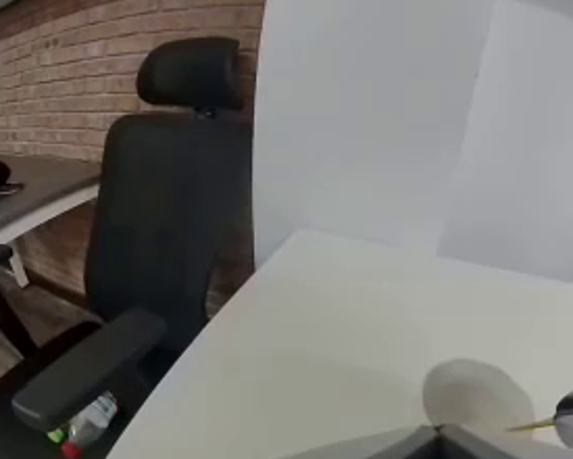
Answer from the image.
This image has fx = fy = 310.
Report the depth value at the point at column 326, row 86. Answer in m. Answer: Depth: 0.548 m.
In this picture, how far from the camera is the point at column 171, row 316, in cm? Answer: 75.8 cm or so.
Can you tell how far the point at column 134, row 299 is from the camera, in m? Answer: Estimated at 0.813 m.
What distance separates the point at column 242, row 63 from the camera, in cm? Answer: Depth: 80.1 cm.
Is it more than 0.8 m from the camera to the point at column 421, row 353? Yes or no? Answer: No.
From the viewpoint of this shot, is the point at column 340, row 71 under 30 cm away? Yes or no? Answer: No.
